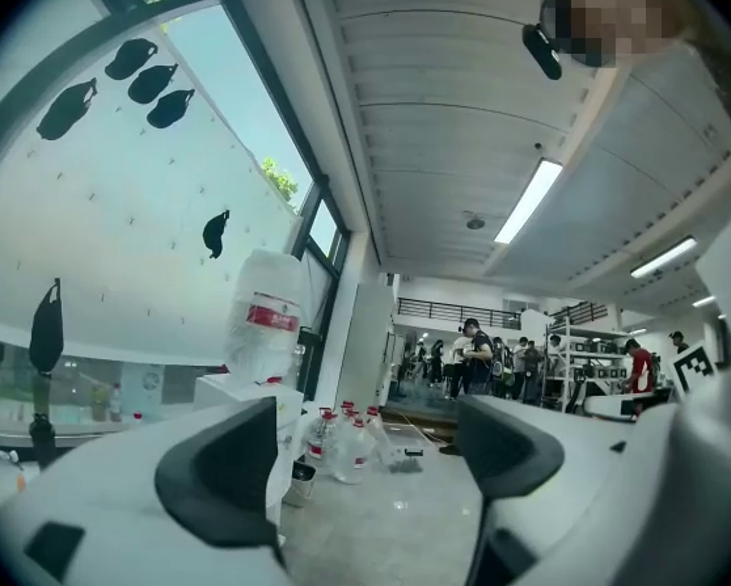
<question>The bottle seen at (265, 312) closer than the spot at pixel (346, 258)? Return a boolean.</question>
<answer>True</answer>
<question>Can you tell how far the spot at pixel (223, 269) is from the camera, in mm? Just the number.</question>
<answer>1002</answer>
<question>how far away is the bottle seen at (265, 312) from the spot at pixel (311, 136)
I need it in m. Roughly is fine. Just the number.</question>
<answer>1.63</answer>
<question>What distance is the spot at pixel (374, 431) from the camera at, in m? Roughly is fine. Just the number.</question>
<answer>1.52</answer>
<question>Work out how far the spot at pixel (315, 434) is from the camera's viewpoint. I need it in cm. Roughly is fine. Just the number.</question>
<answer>134</answer>
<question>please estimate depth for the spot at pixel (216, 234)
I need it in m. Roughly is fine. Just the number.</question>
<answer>0.93</answer>
